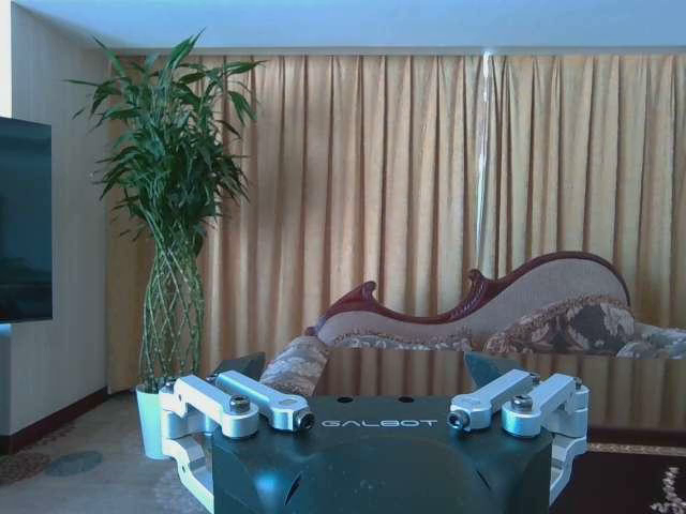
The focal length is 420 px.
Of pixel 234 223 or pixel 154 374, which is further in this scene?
pixel 234 223

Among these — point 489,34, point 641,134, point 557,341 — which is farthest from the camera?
point 641,134

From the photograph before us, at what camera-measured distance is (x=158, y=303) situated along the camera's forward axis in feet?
7.03

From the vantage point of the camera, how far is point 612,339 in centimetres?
188.8

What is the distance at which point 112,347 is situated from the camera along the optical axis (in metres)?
2.85

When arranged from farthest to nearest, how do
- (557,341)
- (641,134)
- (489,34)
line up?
(641,134), (489,34), (557,341)

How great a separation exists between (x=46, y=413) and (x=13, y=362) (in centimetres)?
40.7

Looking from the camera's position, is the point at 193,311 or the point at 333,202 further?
the point at 333,202

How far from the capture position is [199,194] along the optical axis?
2.11m

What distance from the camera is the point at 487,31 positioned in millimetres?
2284

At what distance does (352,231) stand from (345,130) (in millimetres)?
673

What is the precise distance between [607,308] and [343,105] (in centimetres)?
193.9

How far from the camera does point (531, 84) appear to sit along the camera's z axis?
273.3 cm

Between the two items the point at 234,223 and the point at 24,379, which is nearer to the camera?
the point at 24,379

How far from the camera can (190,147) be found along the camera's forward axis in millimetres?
2062

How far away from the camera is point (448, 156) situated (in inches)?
107.99

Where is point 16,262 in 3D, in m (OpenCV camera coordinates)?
(-1.509, 0.002, 1.923)

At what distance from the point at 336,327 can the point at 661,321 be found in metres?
2.11

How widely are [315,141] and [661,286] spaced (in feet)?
7.96

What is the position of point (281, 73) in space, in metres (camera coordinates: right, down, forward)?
(-0.420, -1.257, 2.788)

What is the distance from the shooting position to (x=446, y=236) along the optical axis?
2743mm

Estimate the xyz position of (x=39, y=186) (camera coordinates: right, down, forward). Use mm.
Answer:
(-1450, -360, 1984)

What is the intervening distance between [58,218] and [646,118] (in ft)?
12.06
